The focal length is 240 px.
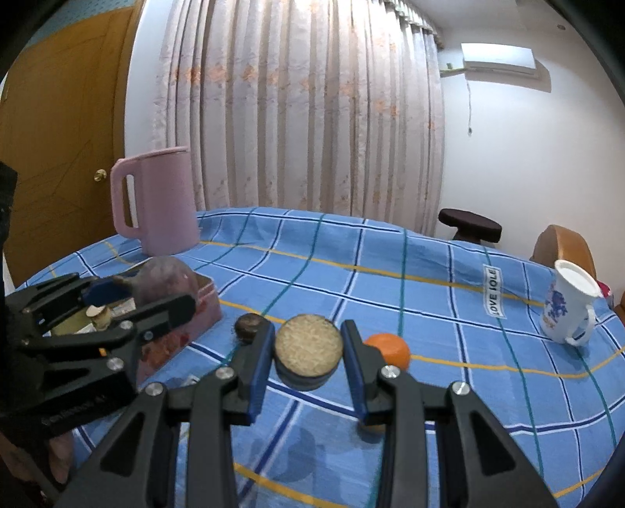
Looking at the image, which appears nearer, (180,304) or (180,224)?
(180,304)

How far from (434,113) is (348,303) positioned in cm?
239.3

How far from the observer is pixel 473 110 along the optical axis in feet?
5.079

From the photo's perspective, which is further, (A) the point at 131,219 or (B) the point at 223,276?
(A) the point at 131,219

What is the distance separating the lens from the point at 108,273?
342mm

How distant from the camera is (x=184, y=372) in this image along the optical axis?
0.187 meters

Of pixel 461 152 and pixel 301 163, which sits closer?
pixel 301 163

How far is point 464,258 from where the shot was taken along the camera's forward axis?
0.316 meters

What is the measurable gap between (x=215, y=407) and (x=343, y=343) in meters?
0.067

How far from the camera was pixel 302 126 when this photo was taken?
114.3 centimetres

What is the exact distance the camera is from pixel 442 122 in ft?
5.917

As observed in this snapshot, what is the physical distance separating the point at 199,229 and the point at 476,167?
2521mm

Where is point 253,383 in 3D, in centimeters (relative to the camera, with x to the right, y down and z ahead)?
(-1.8, 4.0, 7.4)

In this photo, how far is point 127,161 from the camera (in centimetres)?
32.3

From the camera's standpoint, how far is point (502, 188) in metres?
1.643

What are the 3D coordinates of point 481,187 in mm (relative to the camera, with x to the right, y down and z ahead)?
(1776, -806, 1819)

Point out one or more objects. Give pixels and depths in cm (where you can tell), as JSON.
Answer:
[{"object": "white mug", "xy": [570, 308]}, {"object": "halved dark fruit", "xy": [249, 328], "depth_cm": 22.0}, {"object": "orange", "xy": [388, 349]}]

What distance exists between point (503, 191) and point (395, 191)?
121.0 cm
